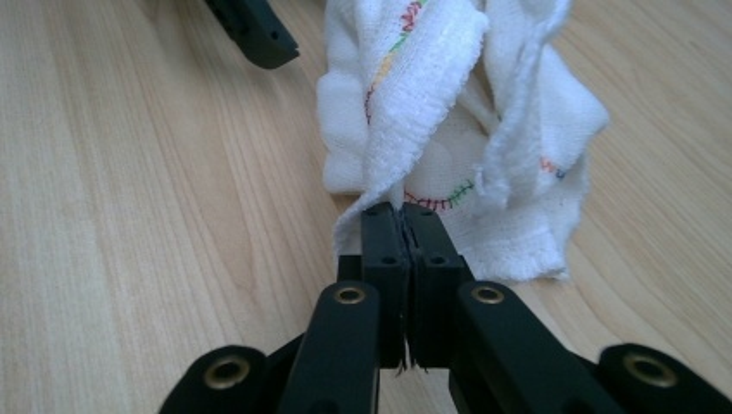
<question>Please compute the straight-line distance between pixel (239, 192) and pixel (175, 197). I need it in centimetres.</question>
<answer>2.2 centimetres</answer>
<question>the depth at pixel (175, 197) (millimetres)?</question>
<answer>134 millimetres</answer>
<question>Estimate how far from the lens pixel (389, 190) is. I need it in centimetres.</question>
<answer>10.0 centimetres</answer>
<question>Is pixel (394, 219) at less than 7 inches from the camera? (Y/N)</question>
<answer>Y</answer>
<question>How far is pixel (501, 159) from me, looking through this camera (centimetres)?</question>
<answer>9.9 centimetres</answer>
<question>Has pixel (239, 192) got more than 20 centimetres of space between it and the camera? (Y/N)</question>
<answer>N</answer>
